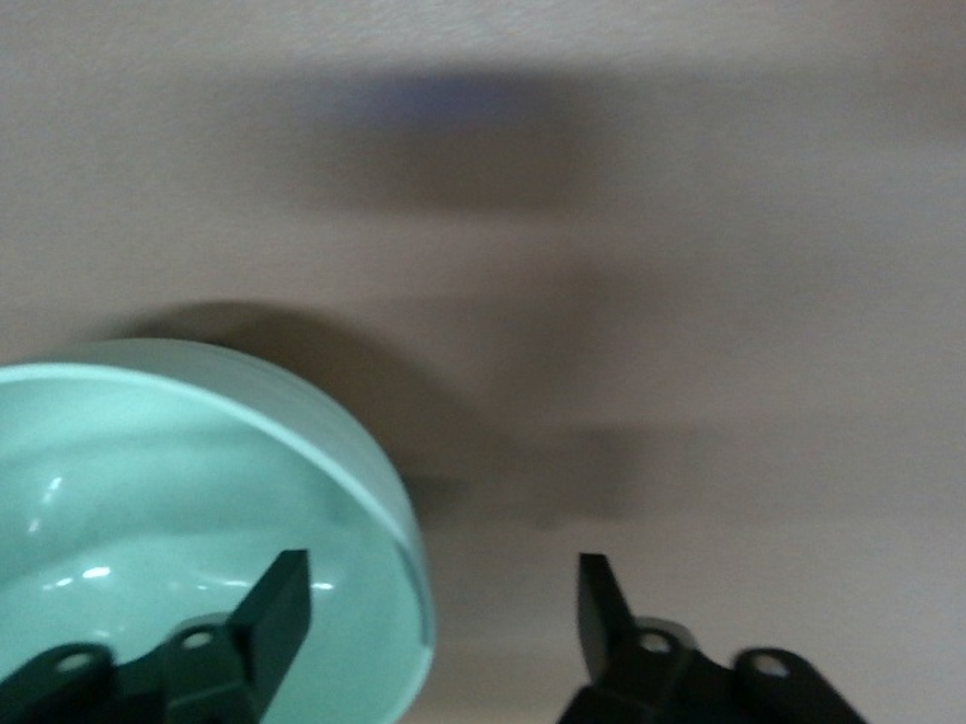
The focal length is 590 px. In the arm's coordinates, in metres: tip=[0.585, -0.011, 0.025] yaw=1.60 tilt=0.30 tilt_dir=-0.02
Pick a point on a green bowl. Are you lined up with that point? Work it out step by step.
Green bowl: pixel (166, 463)
Going straight down, the gripper lands at: (453, 510)
Error right in the image ≈ -0.084 m
Error up in the image ≈ 0.025 m
Image right, in the arm's axes = (cos(yaw), sin(yaw)) = (cos(1.60), sin(1.60)) = (-0.029, 1.000)
Image up, in the arm's axes = (-sin(yaw), cos(yaw)) = (-1.000, -0.029)
Move = error right · image right + error up · image up = -0.084 · (-0.029, 1.000) + 0.025 · (-1.000, -0.029) = (-0.023, -0.085) m
Goal = tip + move = (0.585, -0.011) + (-0.023, -0.085) = (0.562, -0.096) m
Distance to move = √((-0.023)² + (-0.085)²) = 0.088 m
Lined up (within 0.02 m)? 0.088 ≥ 0.02, so no
